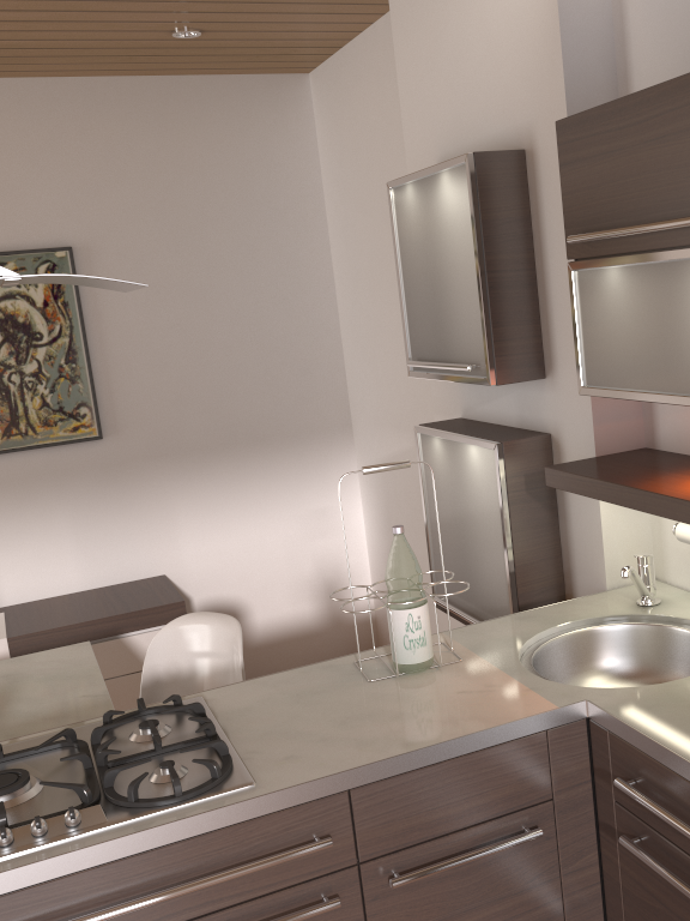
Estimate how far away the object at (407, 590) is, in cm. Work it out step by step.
Opposite edges: (399, 525), (415, 671)
Real span ≈ 32.0 cm
Span in the image = √((415 - 399)² + (671 - 525)²) = 147 px
Focal length ≈ 1060 px
Depth = focal length · real span / span in the image = 1060 · 32.0 / 147 = 230.7 cm
